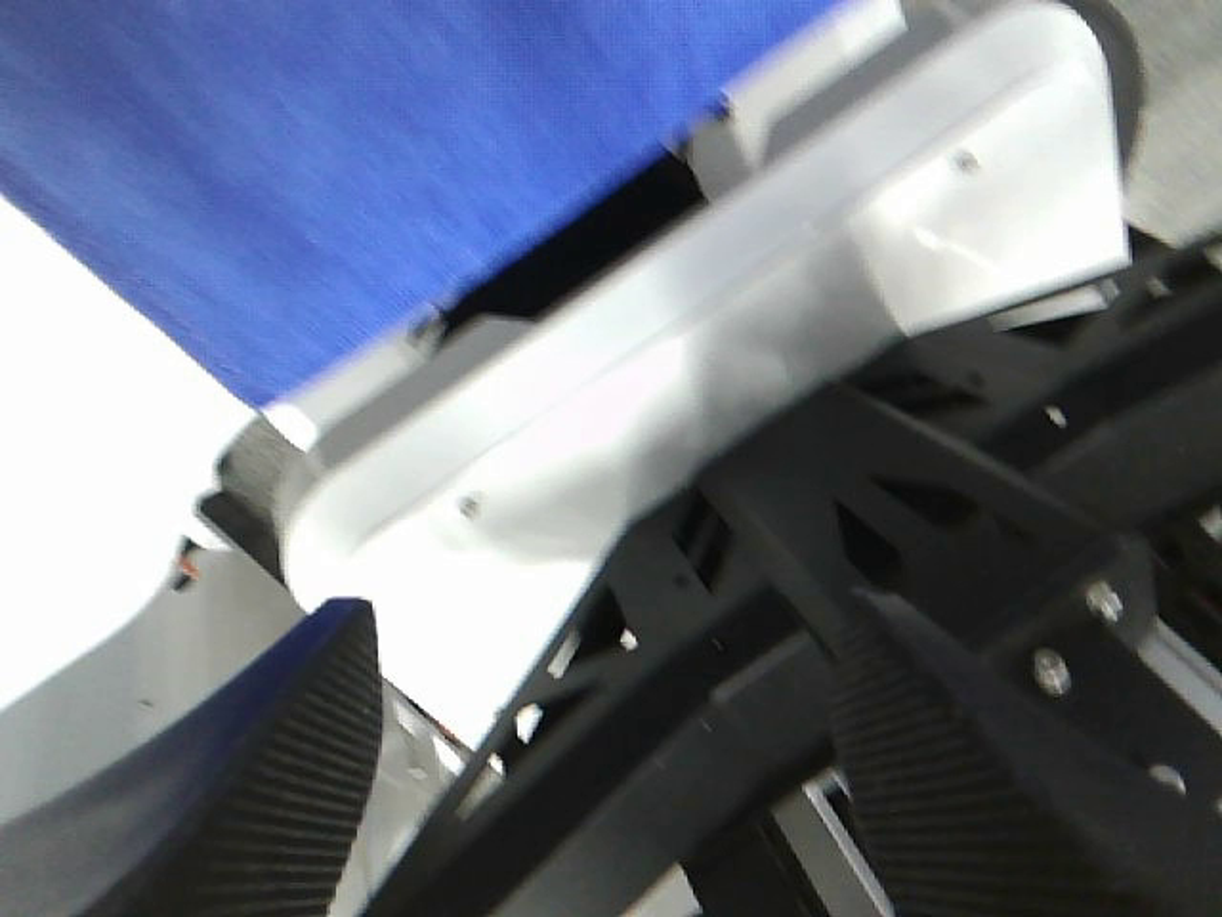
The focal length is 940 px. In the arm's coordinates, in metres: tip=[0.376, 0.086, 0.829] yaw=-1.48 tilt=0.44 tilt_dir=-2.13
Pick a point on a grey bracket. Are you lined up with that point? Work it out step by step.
Grey bracket: pixel (726, 383)
Spot straight below the gripper: (316, 53)
Error right in the image ≈ 0.174 m
Error up in the image ≈ -0.164 m
Image right, in the arm's axes = (cos(yaw), sin(yaw)) = (cos(-1.48), sin(-1.48)) = (0.091, -0.996)
Image up, in the arm's axes = (-sin(yaw), cos(yaw)) = (0.996, 0.091)
Move = error right × image right + error up × image up = 0.174 × (0.091, -0.996) + (-0.164) × (0.996, 0.091) = (-0.148, -0.188) m
Target = tip + move = (0.376, 0.086) + (-0.148, -0.188) = (0.228, -0.102) m
Length of the move = √((-0.148)² + (-0.188)²) = 0.239 m
Lined up (within 0.02 m)? 0.239 ≥ 0.02, so no
